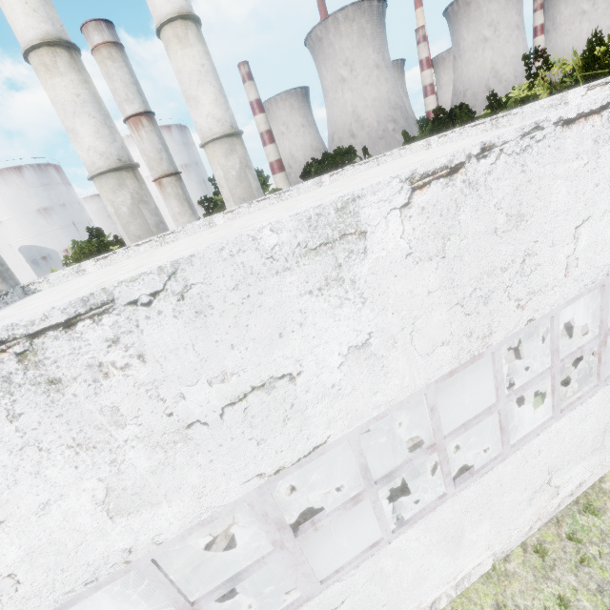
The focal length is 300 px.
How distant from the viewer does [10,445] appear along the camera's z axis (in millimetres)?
2629

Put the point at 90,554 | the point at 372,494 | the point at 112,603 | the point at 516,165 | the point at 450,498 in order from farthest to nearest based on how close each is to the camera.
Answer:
the point at 112,603
the point at 450,498
the point at 372,494
the point at 516,165
the point at 90,554

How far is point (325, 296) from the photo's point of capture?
3355 mm

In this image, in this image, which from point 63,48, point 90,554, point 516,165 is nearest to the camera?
point 90,554

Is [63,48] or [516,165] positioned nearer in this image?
[516,165]

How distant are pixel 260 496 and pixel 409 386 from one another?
7.76 ft

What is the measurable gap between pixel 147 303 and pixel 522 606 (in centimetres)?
840

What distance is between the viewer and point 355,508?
321 inches

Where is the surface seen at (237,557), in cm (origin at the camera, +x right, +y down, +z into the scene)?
(-177, 663, 802)

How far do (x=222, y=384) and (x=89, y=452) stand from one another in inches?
52.6

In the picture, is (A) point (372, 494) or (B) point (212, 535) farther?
(B) point (212, 535)

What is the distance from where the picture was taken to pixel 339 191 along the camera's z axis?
12.9m

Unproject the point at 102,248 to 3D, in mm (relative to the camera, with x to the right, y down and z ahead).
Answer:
(-14692, -4114, 22125)

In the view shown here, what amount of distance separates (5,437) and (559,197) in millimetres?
6862

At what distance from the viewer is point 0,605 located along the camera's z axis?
116 inches

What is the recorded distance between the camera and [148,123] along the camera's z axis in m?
56.6

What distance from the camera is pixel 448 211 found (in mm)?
3654

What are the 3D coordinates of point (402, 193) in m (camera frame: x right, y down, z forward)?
(1.08, -1.24, 3.37)

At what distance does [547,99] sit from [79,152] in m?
24.0

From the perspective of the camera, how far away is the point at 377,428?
10281mm

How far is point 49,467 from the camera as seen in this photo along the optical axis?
2.79m

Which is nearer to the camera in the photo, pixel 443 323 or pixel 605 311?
pixel 443 323

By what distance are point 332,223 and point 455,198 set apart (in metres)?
1.64
